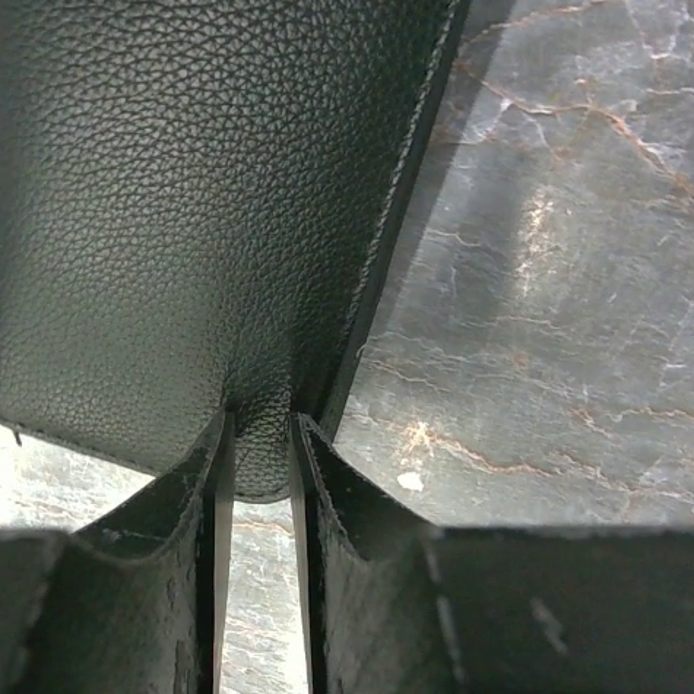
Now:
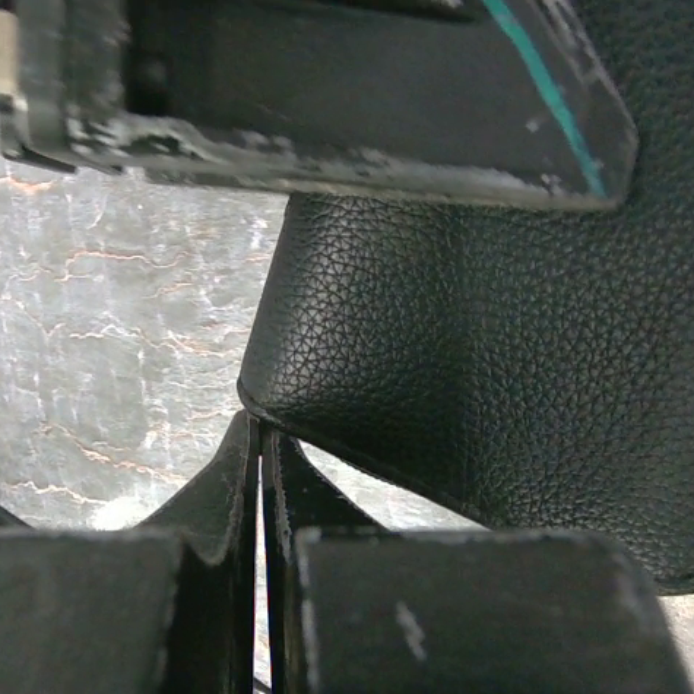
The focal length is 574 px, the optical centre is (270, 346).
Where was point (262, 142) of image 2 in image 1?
out of view
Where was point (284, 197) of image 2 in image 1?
out of view
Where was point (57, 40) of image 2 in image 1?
out of view
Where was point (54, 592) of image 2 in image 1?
on the gripper
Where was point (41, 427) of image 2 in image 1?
out of view
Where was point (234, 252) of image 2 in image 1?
out of view
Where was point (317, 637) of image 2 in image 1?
on the gripper
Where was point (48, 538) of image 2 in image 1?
on the gripper
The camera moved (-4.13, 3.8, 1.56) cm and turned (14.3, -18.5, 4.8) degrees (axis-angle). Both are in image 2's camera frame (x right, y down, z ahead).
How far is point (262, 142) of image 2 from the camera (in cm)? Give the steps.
Same point in image 1: out of view, so can't triangulate
Depth by eye ≈ 6.8 cm
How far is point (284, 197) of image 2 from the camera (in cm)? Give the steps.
Same point in image 1: out of view, so can't triangulate
Depth by eye ≈ 18.5 cm
